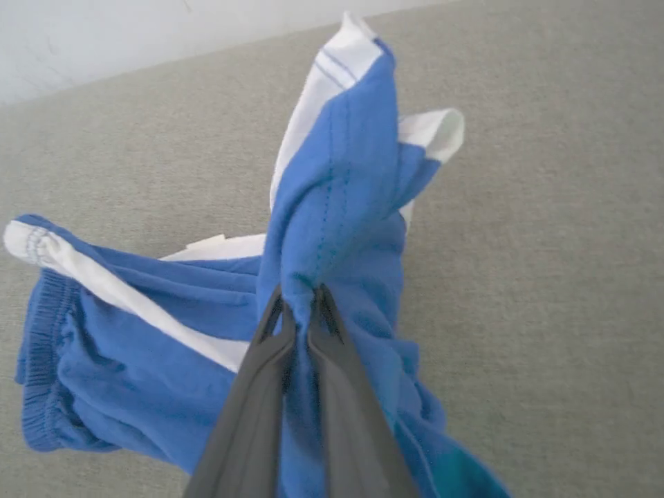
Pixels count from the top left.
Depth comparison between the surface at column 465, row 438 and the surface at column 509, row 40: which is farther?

The surface at column 509, row 40 sits farther back.

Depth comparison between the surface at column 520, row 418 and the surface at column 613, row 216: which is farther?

The surface at column 613, row 216 sits farther back.

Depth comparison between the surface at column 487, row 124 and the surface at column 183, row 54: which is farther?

The surface at column 183, row 54 sits farther back.

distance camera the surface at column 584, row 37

Looks like 25.0cm.

